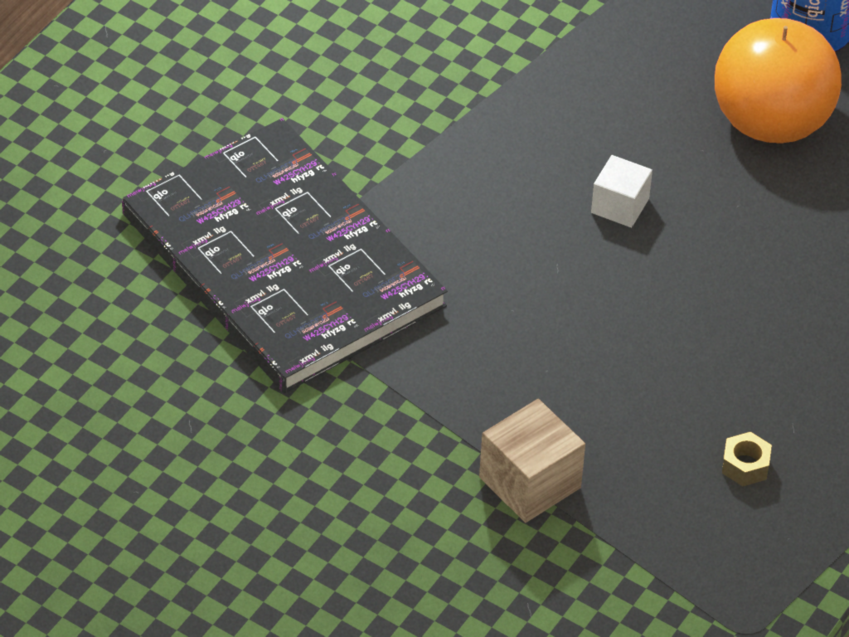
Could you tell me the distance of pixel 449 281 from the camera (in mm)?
2108

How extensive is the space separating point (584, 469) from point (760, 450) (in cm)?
10.1

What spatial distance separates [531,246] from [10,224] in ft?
1.03

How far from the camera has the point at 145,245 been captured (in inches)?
83.49

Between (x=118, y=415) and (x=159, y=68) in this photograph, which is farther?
(x=159, y=68)

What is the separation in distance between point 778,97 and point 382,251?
0.26 m

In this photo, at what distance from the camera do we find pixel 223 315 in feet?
6.80

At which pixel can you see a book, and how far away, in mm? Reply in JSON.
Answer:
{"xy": [283, 254], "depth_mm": 2100}

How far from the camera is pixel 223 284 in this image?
2083mm

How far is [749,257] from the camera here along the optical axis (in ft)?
6.98

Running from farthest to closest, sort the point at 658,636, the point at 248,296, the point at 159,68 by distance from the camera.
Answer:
the point at 159,68 → the point at 248,296 → the point at 658,636

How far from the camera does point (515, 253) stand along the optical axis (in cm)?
212.5

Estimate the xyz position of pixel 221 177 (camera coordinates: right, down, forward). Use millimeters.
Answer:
(-122, -85, 2139)

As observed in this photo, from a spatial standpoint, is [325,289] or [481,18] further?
[481,18]

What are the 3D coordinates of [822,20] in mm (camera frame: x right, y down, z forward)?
(248, -186, 2211)

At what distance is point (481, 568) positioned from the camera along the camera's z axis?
1.97 m

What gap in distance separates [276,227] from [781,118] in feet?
1.03

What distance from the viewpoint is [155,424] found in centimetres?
203.2

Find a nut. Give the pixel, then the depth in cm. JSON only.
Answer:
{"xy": [749, 449], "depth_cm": 202.4}
